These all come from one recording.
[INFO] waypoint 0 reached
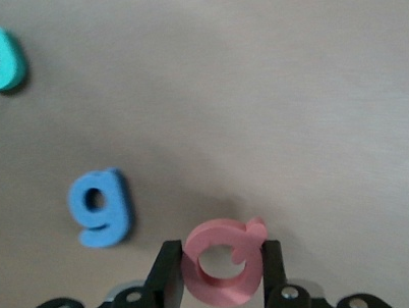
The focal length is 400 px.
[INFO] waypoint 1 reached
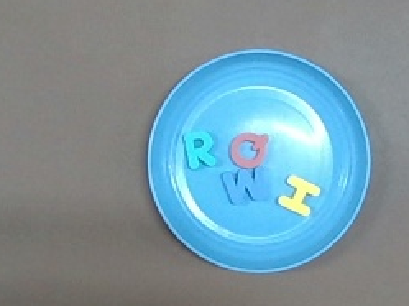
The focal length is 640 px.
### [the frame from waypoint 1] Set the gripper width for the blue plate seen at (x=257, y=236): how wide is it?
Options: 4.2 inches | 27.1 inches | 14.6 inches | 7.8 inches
7.8 inches

